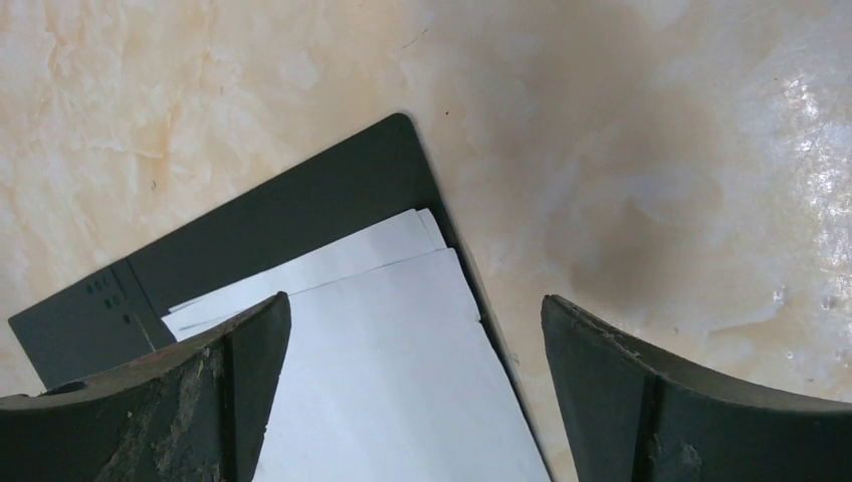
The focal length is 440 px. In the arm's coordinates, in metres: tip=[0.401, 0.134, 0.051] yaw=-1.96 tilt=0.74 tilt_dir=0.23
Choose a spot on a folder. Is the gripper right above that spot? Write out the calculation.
Folder: at (302, 215)
Where the gripper would land: (454, 274)
Offset right in the image: about -0.078 m
Offset up in the image: about 0.016 m
Image right, in the arm's axes = (cos(yaw), sin(yaw)) = (cos(-1.96), sin(-1.96)) = (-0.379, -0.925)
Image up, in the arm's axes = (-sin(yaw), cos(yaw)) = (0.925, -0.379)
Move = offset right * image right + offset up * image up = -0.078 * (-0.379, -0.925) + 0.016 * (0.925, -0.379) = (0.044, 0.066) m
New position = tip + move = (0.401, 0.134) + (0.044, 0.066) = (0.445, 0.200) m
Length of the move = sqrt(0.044^2 + 0.066^2) = 0.079 m
Lined up (within 0.02 m)? 0.079 >= 0.02, so no
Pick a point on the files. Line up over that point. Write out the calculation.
Files: at (392, 351)
Where the gripper would land: (454, 274)
Offset right in the image: about -0.032 m
Offset up in the image: about -0.046 m
Image right, in the arm's axes = (cos(yaw), sin(yaw)) = (cos(-1.96), sin(-1.96)) = (-0.379, -0.925)
Image up, in the arm's axes = (-sin(yaw), cos(yaw)) = (0.925, -0.379)
Move = offset right * image right + offset up * image up = -0.032 * (-0.379, -0.925) + (-0.046) * (0.925, -0.379) = (-0.030, 0.047) m
New position = tip + move = (0.401, 0.134) + (-0.030, 0.047) = (0.371, 0.181) m
Length of the move = sqrt((-0.030)^2 + 0.047^2) = 0.056 m
Lined up before the move (within 0.02 m)? 0.056 >= 0.02, so no
